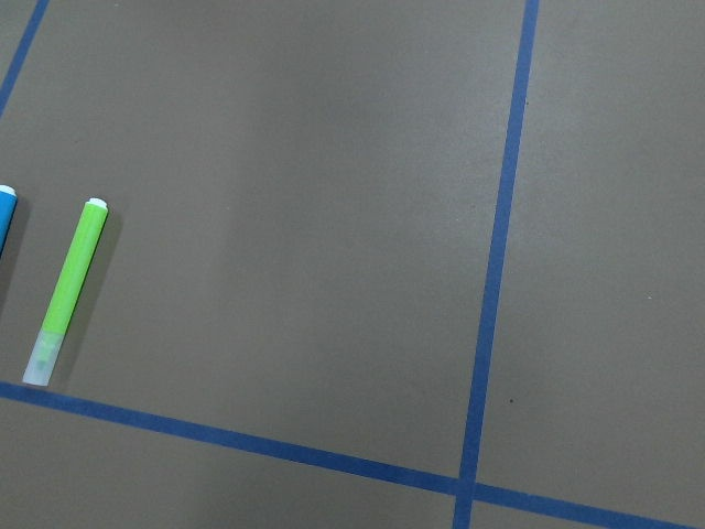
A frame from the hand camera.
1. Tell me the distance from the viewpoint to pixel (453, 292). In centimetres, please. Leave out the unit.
34.4
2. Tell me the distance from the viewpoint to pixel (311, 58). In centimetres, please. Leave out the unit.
40.0
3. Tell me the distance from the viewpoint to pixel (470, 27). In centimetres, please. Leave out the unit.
39.9
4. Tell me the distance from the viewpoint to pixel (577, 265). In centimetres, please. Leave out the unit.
34.4
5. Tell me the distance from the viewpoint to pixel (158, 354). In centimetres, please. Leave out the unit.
34.4
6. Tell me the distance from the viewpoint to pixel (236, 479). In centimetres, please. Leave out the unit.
32.0
